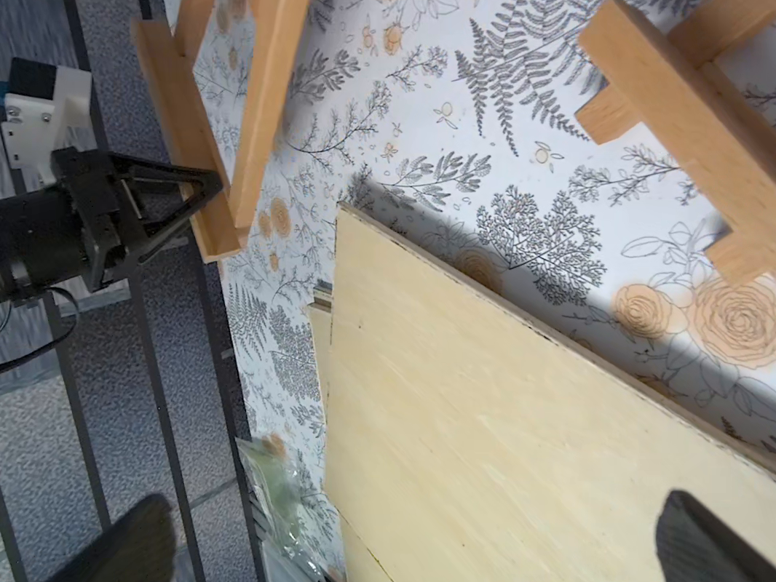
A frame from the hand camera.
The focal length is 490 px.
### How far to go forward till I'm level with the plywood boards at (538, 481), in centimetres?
It's 14.1 centimetres.

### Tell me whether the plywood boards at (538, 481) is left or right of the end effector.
I'd say right.

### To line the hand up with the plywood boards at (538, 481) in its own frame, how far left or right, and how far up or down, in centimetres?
The gripper should go 7.4 centimetres right and 16.4 centimetres down.

